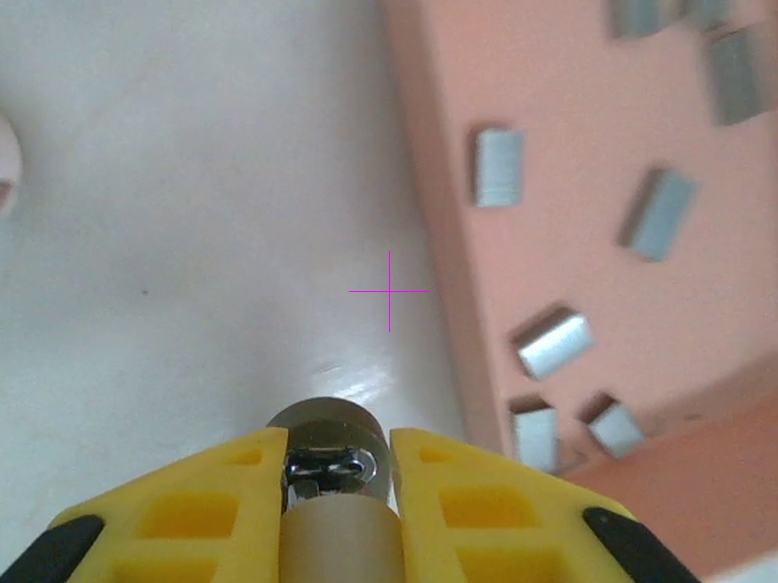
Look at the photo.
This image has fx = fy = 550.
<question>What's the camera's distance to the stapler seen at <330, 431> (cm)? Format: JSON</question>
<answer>{"estimate_cm": 9.8}</answer>
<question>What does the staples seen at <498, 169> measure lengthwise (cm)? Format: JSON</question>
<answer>{"estimate_cm": 2.1}</answer>
